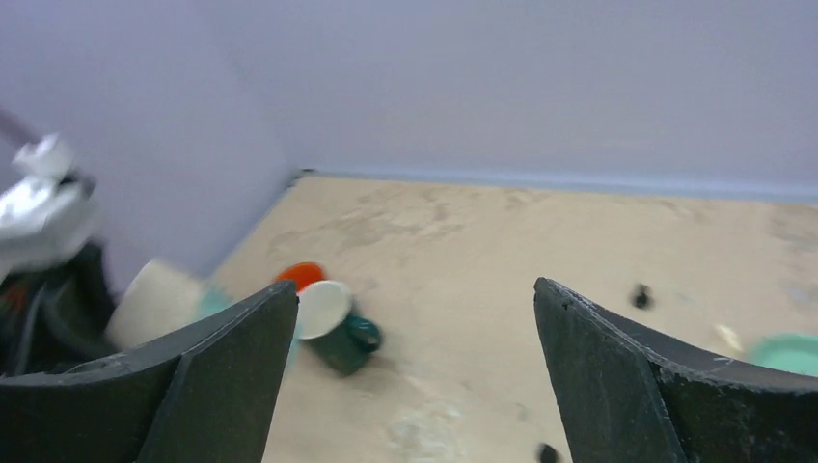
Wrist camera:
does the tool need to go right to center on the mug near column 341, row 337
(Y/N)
N.
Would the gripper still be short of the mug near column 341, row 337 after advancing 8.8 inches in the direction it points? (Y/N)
N.
